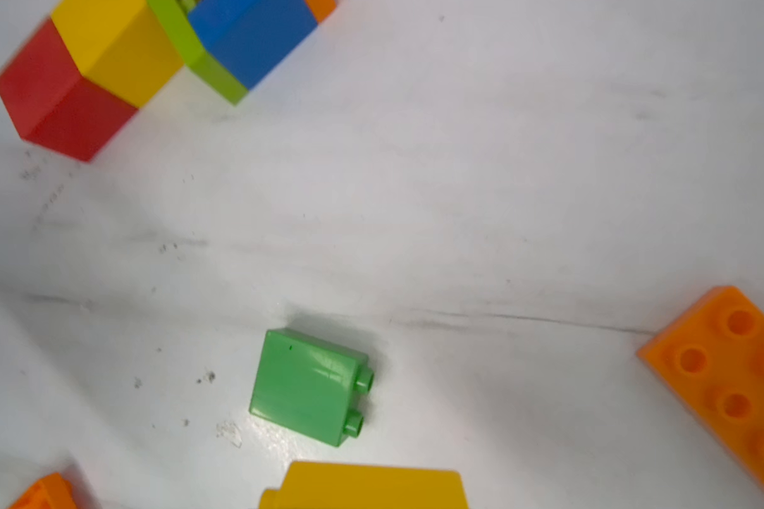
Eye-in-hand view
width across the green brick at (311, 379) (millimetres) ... 39
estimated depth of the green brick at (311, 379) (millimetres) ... 159
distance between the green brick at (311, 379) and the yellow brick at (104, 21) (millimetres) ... 151
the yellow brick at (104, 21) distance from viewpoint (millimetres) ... 163
